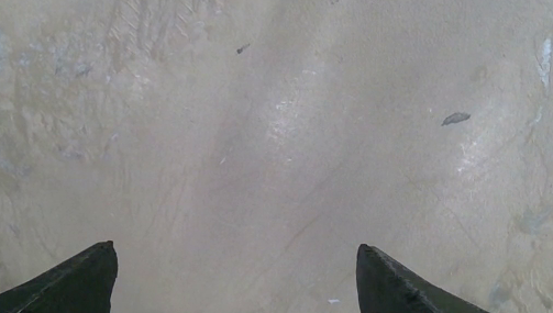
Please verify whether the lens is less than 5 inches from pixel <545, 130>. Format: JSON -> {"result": false}
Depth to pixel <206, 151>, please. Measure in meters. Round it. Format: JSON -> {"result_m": 0.30}
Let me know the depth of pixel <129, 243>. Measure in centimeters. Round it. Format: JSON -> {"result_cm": 34}
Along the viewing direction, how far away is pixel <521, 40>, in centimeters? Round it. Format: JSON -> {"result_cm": 24}
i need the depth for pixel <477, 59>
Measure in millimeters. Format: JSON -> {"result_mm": 251}
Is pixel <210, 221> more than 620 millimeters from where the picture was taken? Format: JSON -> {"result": false}
